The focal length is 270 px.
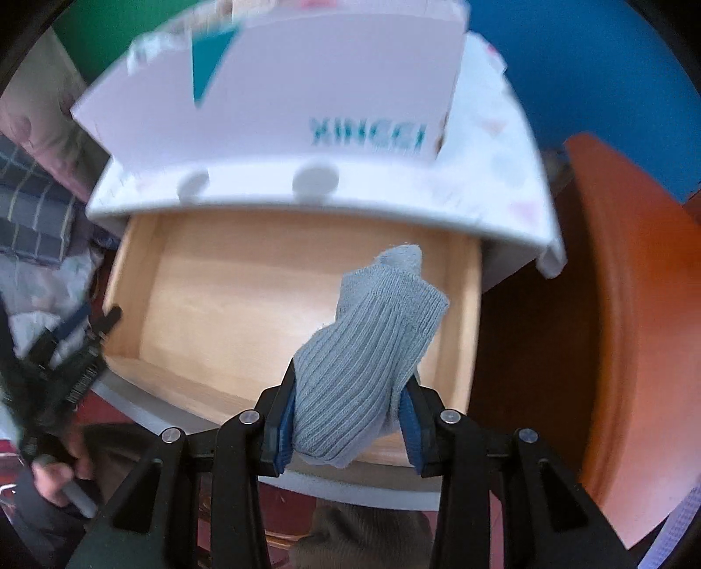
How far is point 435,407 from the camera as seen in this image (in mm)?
85

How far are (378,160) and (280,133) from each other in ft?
0.226

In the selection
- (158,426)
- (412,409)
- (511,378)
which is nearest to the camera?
(412,409)

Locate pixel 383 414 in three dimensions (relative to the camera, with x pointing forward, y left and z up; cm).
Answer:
(9.6, -1.2, -4.5)

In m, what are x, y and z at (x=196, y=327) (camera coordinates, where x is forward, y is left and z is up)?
(0.297, 0.191, -0.037)

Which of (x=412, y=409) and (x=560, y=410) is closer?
(x=412, y=409)

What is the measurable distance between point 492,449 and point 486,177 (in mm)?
170

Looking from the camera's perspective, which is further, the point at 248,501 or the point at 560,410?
the point at 560,410

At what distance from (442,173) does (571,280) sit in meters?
0.181

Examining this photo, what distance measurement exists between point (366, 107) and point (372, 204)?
61mm

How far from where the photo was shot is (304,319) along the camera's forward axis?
291 millimetres

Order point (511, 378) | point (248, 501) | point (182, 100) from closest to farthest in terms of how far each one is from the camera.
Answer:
point (248, 501), point (182, 100), point (511, 378)

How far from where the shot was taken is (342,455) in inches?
3.55

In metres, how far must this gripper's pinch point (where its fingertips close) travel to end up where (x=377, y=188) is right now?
0.112

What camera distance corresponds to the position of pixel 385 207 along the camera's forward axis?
161 mm

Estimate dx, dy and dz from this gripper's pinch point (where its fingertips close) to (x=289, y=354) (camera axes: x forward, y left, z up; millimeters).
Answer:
(154, 67, -25)

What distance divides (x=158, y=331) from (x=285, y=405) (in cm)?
32.1

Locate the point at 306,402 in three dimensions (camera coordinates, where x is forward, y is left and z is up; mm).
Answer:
(91, 16, -38)

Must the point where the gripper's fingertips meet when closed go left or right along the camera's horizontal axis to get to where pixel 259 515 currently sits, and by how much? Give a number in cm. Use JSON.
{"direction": "left", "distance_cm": 2.3}

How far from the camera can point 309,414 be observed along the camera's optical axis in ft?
0.292

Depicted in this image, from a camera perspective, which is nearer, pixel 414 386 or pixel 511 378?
pixel 414 386

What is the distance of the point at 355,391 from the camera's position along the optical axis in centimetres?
9.3

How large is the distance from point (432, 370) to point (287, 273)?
19.2 centimetres

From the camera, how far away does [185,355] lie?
0.290 m

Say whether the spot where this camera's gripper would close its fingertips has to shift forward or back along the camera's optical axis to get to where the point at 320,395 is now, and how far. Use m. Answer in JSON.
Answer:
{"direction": "back", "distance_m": 0.038}

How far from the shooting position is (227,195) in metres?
0.173

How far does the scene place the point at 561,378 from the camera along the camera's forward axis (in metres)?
0.208
